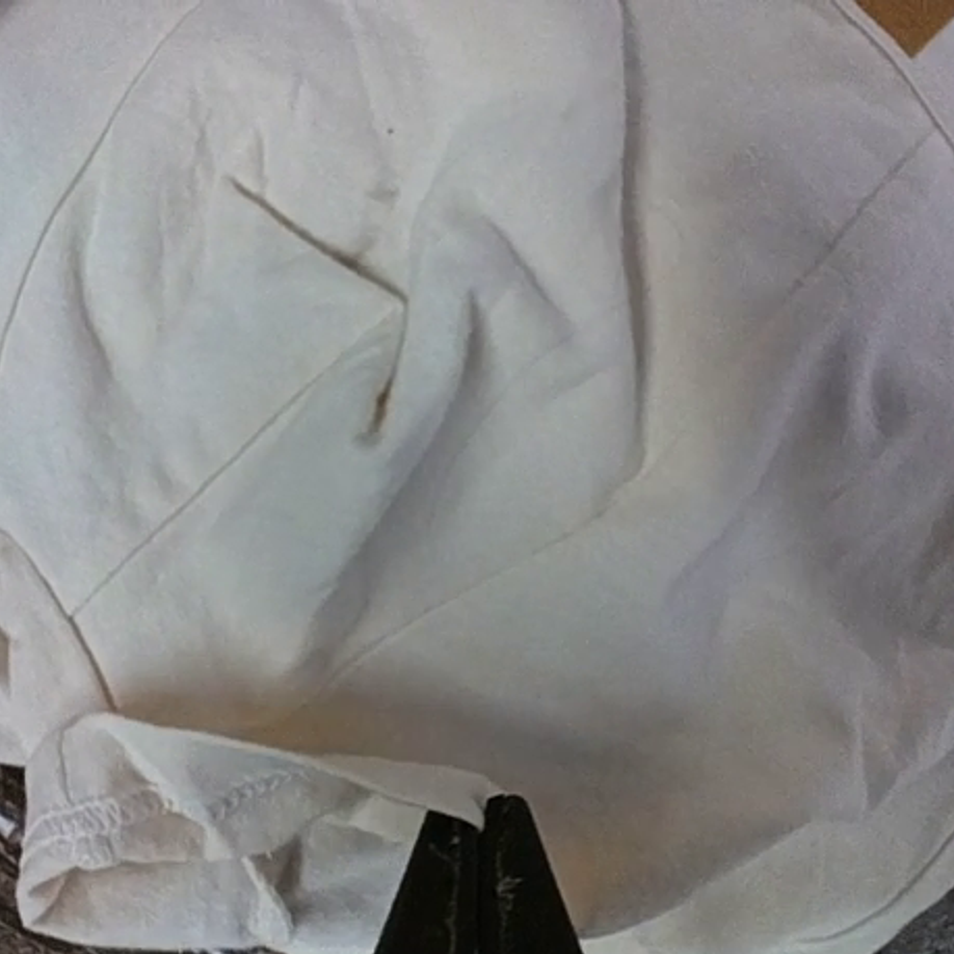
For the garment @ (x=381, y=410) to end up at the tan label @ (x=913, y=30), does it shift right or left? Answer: right
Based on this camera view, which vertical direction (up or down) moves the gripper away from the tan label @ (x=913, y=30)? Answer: down
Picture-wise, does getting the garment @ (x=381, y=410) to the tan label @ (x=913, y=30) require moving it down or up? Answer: up
